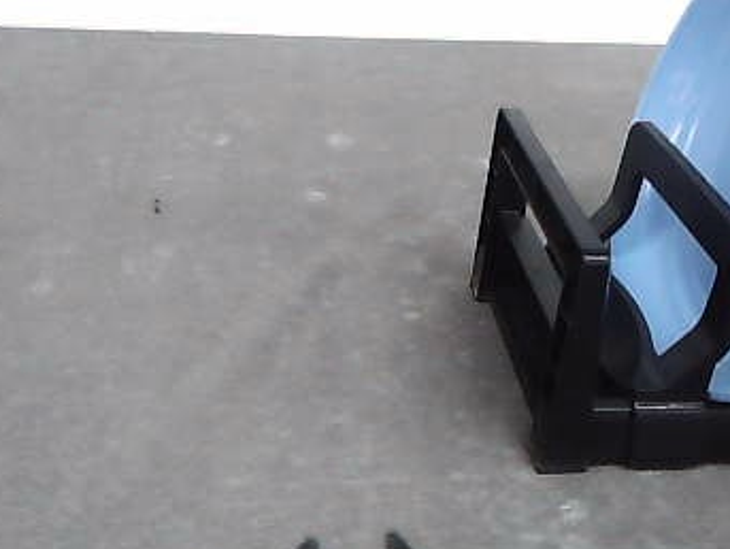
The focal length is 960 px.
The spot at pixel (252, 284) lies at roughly 403 millimetres from the camera.
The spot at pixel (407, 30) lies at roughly 722 millimetres from the camera.
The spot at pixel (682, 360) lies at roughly 310 millimetres from the camera.
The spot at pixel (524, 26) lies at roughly 727 millimetres from the camera.
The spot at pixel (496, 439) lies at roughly 323 millimetres from the camera.
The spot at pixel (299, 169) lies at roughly 507 millimetres from the camera.
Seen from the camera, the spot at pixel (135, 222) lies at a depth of 444 millimetres.
